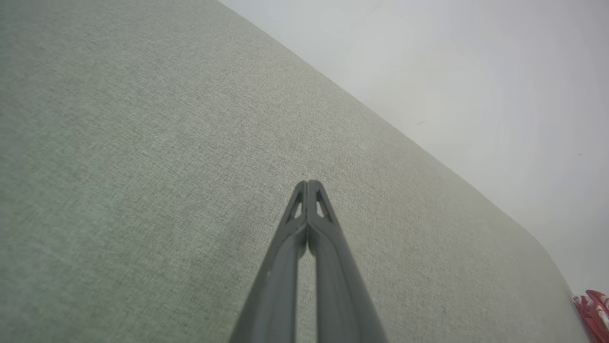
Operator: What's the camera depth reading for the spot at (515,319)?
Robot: Around 25 cm.
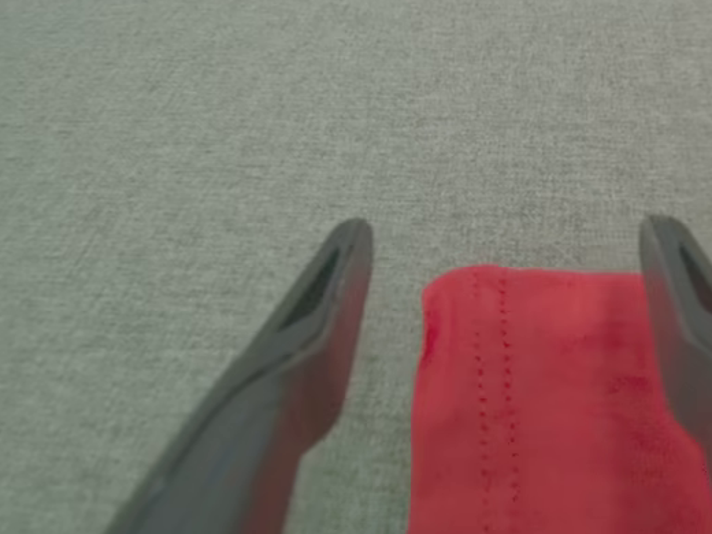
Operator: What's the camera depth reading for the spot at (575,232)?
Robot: Around 15 cm.
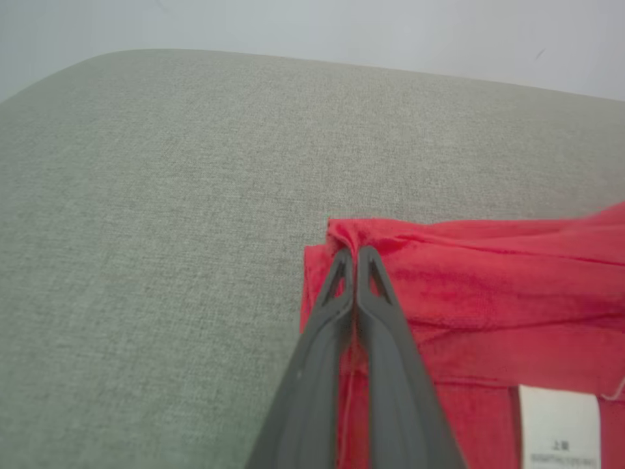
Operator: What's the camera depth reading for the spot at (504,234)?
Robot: Around 14 cm.
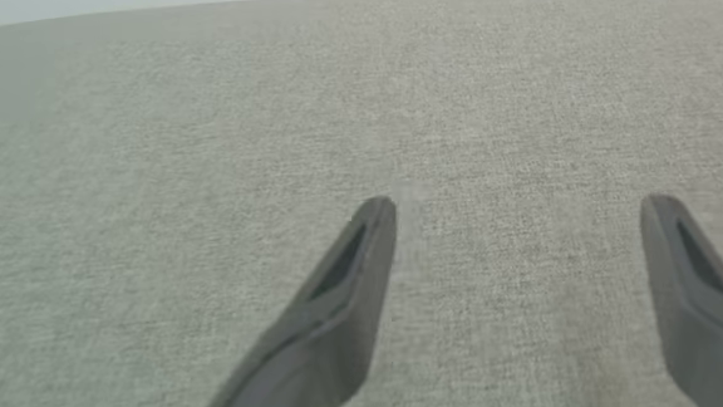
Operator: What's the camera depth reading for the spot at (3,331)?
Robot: Around 20 cm.
